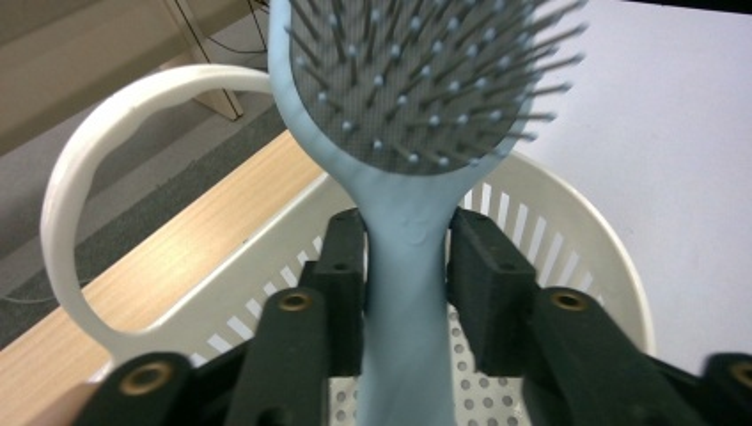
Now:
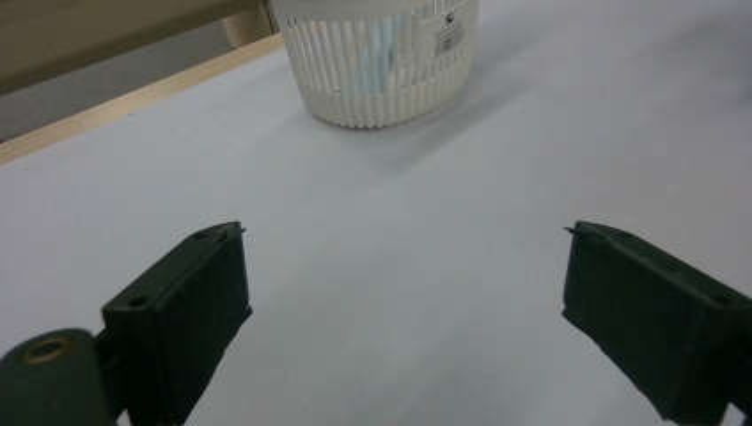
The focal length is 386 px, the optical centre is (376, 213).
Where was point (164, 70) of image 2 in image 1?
hidden
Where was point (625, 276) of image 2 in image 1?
on the gripper
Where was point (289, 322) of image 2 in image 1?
out of view
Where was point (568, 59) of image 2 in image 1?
[701, 292]
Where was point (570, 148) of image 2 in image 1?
out of view
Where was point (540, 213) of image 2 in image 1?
out of view
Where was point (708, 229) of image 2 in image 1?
out of view
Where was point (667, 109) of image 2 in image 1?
out of view
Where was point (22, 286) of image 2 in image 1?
out of view
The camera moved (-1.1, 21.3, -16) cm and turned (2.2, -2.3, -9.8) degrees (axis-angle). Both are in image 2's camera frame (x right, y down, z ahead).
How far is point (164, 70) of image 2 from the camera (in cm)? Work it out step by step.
Same point in image 1: hidden, so can't triangulate
Depth ≈ 197.2 cm
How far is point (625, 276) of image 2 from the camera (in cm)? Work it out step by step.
Same point in image 1: it moves with the camera, so can't triangulate
Depth ≈ 7.7 cm
